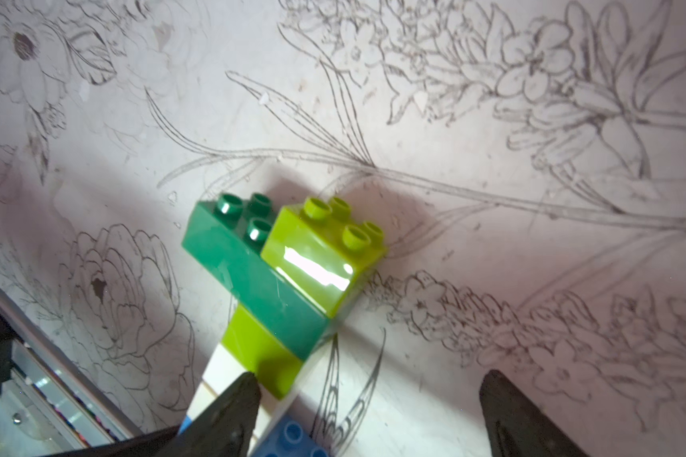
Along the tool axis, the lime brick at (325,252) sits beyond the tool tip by 0.4 in.
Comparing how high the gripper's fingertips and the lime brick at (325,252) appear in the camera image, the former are lower.
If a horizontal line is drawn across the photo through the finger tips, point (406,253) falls above it.
